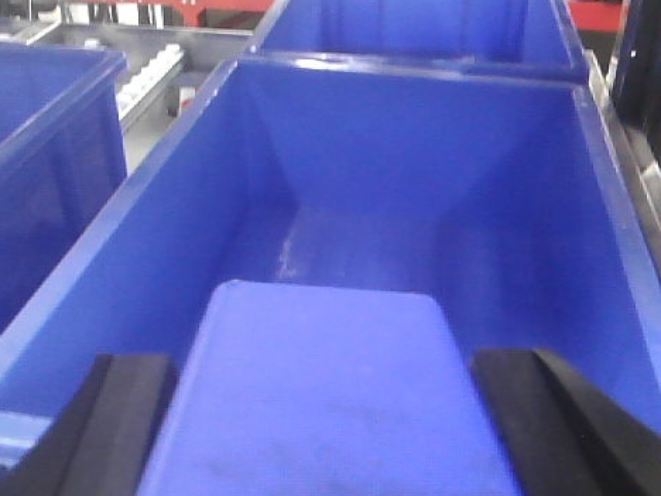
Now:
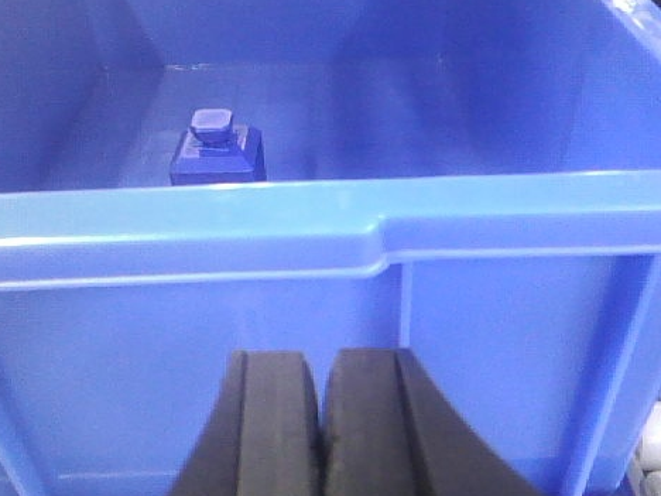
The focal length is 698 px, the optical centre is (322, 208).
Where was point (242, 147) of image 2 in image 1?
hidden
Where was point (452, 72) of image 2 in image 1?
[538, 255]
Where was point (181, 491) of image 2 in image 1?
on the gripper
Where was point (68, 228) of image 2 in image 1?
hidden
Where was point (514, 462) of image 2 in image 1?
out of view
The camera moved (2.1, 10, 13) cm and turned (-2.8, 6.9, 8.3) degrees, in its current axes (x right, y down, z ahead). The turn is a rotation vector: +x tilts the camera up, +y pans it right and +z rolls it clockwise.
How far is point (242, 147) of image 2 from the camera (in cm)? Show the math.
In image 1: hidden, so can't triangulate
Estimated depth ≈ 38.7 cm
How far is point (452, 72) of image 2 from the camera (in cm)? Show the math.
In image 1: (538, 255)
Lens distortion: small
With the camera's turn undone = (538, 255) rotated by (2.8, -6.9, -8.3) degrees = (451, 195)
Shift in y = 195 − 72 = 123 px
Pixels from centre = 195 − 208 = -13 px
Depth = (focal length × move down − pixels from centre × move ahead) ÷ shift = (698 × 10 − (-13) × 13) ÷ 123 = (6980 − (-169)) ÷ 123 = 7149 ÷ 123 = 58.1 cm
